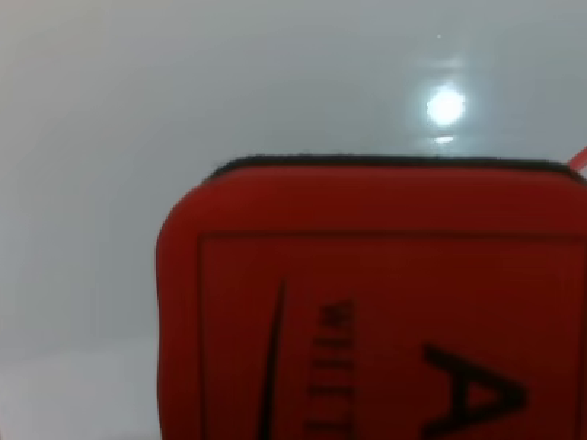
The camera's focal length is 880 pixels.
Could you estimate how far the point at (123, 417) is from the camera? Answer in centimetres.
17.5 centimetres
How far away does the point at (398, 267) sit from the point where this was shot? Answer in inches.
3.9 inches
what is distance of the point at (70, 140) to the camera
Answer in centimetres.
17.3 centimetres
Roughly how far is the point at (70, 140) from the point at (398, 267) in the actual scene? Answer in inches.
3.7 inches
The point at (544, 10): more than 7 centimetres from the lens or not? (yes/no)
Yes
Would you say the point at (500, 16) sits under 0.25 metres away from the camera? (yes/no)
Yes
